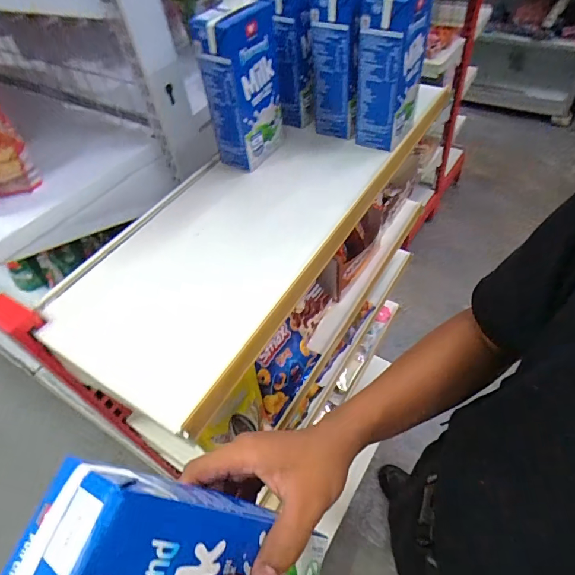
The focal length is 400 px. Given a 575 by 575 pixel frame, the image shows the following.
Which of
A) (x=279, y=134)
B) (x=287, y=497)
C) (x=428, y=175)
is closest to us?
(x=287, y=497)

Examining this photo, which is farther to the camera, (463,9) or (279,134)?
(463,9)

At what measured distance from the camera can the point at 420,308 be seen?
195.8 cm

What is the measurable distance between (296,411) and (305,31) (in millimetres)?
623

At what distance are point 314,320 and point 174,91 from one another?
0.422 metres

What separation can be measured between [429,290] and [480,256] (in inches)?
13.54

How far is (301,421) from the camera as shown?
0.768 m

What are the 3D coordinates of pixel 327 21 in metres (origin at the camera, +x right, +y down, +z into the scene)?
(0.053, -0.349, 0.522)

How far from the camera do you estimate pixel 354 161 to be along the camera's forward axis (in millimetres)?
615

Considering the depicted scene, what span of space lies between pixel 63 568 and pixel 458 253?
2.088 meters

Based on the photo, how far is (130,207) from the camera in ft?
2.040

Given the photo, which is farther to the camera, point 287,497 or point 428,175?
point 428,175

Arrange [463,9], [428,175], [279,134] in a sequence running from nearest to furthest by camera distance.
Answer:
[279,134] → [463,9] → [428,175]

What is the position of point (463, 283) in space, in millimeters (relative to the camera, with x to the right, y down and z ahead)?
(893, -21, 2016)

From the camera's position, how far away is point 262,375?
1.894 feet

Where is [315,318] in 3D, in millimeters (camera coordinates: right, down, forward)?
(50, 55, 700)

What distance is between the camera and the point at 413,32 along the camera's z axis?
50.4 cm

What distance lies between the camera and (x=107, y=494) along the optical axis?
184 millimetres

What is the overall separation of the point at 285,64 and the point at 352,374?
0.759m

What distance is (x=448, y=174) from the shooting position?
2363mm

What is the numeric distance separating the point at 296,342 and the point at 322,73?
0.401m

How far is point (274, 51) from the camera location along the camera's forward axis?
0.565m

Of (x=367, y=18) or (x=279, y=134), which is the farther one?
(x=279, y=134)
